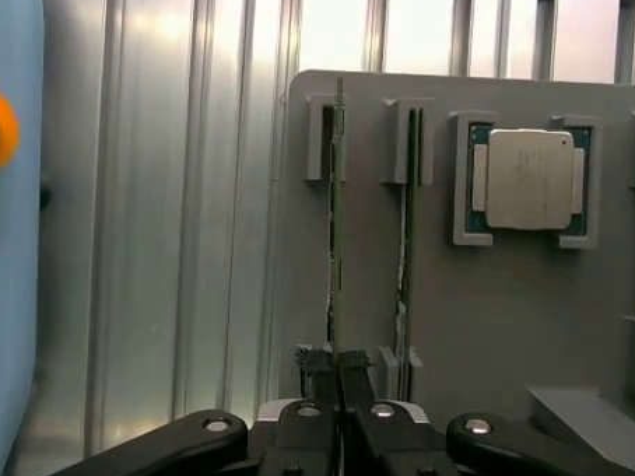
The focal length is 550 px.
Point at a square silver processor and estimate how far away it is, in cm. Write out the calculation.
Pixel: (530, 164)
Edge pixels: (528, 230), (531, 131)
Apparent size = sqrt((531 - 528)^2 + (230 - 131)^2) = 99 px
True size: about 4.3 cm
Depth = focal length * true size / apparent size = 550 * 4.3 / 99 = 23.9 cm
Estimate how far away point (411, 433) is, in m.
0.100
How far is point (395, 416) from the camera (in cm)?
10.8
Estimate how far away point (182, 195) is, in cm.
25.5
